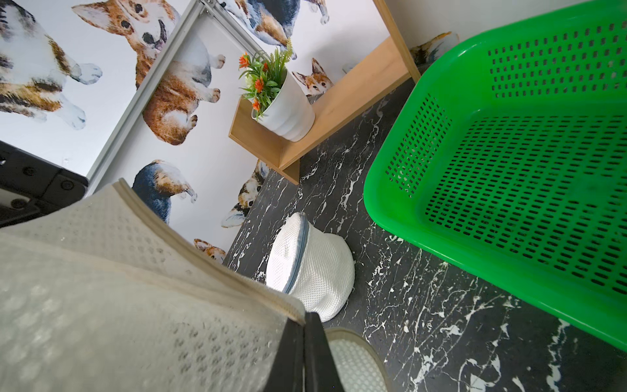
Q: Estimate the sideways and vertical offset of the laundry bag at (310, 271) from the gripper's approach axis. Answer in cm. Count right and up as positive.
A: 0.7, -14.8
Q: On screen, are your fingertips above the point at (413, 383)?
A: Yes.
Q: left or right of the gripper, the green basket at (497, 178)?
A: right
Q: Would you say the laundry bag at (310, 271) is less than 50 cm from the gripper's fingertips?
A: Yes.
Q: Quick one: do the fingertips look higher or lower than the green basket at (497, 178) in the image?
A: Lower.
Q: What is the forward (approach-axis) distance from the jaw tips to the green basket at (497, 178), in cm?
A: 20.6
